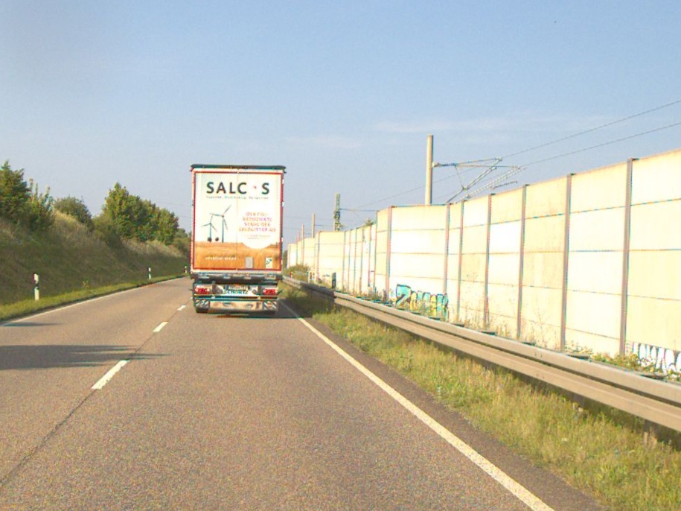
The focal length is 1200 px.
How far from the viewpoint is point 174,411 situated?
1240 cm

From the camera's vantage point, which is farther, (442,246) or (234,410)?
(442,246)

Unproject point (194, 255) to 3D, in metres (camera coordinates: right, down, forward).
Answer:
(-3.93, 0.01, 32.22)

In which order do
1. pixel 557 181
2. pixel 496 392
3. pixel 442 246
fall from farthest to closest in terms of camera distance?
pixel 442 246 → pixel 557 181 → pixel 496 392

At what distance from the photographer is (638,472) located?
28.5ft

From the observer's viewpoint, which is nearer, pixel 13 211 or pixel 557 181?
pixel 557 181

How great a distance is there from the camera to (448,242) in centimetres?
5148

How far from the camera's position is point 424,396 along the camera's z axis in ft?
46.6

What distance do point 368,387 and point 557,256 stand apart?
20.5m

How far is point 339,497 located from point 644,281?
20.9 m

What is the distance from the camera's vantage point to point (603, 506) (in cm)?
795

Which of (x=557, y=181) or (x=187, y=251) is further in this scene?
(x=557, y=181)

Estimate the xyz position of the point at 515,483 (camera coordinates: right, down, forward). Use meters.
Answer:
(1.25, 1.55, 8.71)

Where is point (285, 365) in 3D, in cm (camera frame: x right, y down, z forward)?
(-83, 158, 1804)

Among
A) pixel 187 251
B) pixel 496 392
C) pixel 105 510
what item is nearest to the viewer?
pixel 105 510

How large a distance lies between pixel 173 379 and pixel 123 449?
19.2 ft

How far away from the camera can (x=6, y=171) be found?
6942cm

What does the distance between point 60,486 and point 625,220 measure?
22.9 m

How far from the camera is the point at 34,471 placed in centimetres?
878

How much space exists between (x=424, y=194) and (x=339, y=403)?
150ft

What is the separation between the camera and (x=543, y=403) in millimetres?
11235

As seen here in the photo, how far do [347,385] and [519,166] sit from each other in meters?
44.2

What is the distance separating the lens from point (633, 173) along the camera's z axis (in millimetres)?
28663
